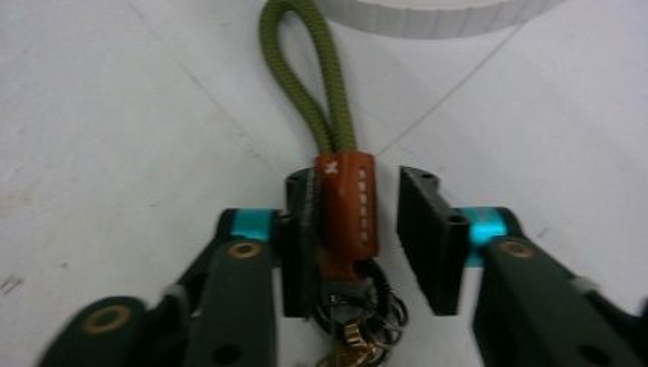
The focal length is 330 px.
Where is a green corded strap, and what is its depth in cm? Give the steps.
Location: (333, 136)
Endpoints: (282, 86), (338, 65)
Span in pixels = sqrt((338 - 282)**2 + (86 - 65)**2) = 60 px
Real span ~ 2.1 cm
Depth = focal length * real span / span in pixels = 330 * 2.1 / 60 = 11.6 cm
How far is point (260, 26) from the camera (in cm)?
12.2
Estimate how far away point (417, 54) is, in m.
0.122
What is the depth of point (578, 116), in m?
0.113
